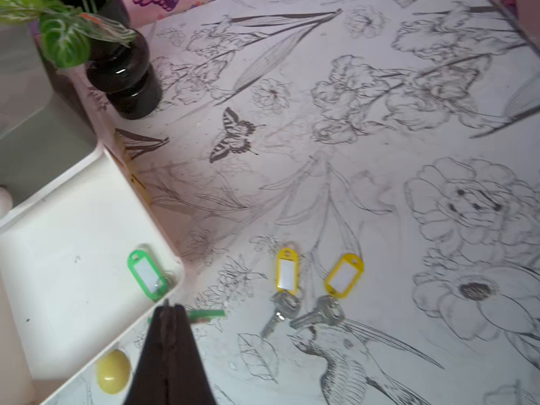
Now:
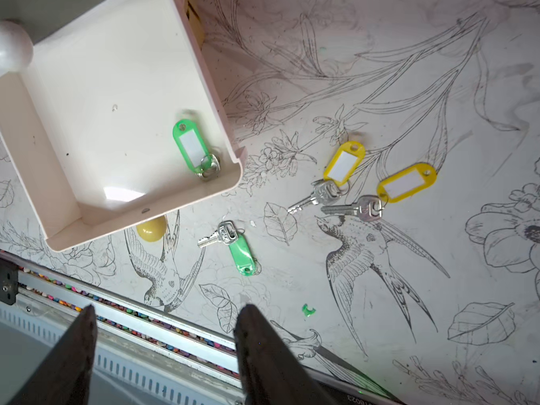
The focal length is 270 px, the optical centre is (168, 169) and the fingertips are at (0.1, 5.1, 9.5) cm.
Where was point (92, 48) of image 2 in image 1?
[59, 215]
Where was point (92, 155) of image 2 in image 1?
[54, 313]
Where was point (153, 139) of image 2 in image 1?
[113, 279]
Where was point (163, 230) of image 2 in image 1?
[127, 373]
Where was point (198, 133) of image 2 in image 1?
[151, 261]
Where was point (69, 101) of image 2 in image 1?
[36, 264]
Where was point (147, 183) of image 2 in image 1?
[106, 325]
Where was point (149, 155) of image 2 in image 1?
[109, 297]
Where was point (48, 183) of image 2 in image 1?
[2, 353]
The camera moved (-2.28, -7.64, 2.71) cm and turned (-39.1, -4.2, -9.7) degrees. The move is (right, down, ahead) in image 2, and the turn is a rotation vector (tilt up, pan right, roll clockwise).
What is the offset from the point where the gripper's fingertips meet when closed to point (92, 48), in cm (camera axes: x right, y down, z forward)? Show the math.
Match in image 1: (59, 215)
Lens distortion: small, but non-square pixels can throw off triangulation
Depth ~ 25.5 cm
Right of the camera ~ -7.2 cm
Down from the camera ~ -10.7 cm
From the fingertips = (right, down, depth) - fingertips = (-7.2, -10.7, 25.5) - (0.1, 5.1, 9.5) = (-7.3, -15.8, 16.0) cm
Between the fingers? no
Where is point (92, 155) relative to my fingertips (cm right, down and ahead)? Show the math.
Match in image 1: (54, 313)
Lens distortion: small, but non-square pixels can throw off triangulation
Depth ~ 28.4 cm
Right of the camera ~ -8.1 cm
Down from the camera ~ -1.3 cm
From the fingertips = (right, down, depth) - fingertips = (-8.1, -1.3, 28.4) - (0.1, 5.1, 9.5) = (-8.2, -6.4, 18.9) cm
Between the fingers? no
